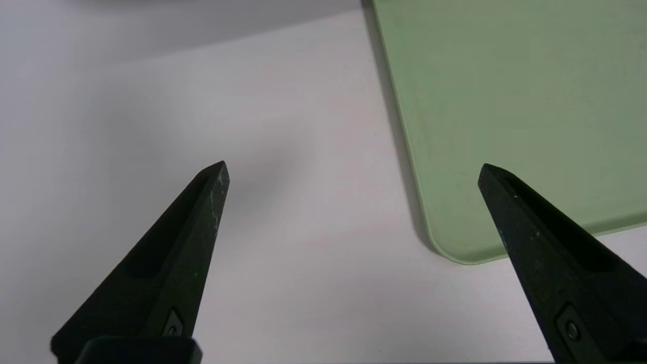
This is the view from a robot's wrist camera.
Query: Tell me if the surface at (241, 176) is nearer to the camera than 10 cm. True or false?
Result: False.
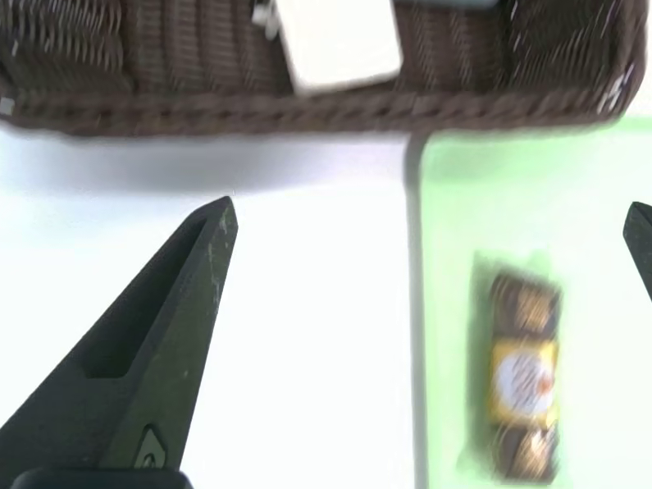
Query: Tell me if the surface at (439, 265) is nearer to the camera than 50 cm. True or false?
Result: True.
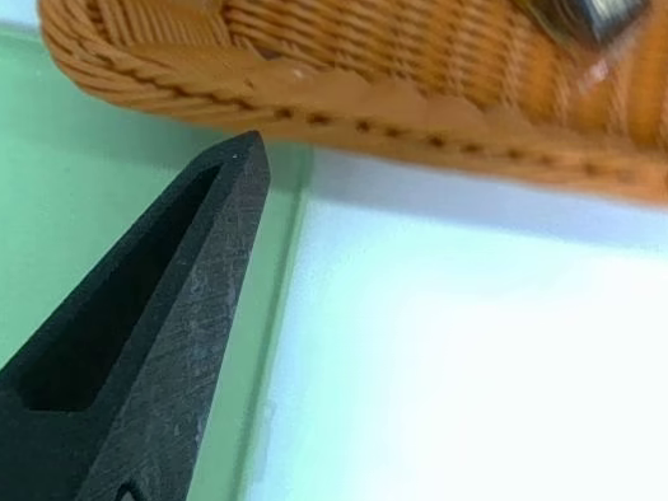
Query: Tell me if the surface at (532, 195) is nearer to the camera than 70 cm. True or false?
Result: True.
